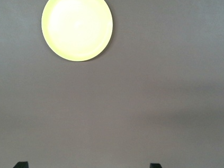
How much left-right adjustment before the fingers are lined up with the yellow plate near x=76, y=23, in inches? Left: 2.3 inches
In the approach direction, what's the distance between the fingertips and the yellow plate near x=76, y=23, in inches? ~15.7 inches
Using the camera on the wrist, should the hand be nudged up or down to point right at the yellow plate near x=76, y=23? Up
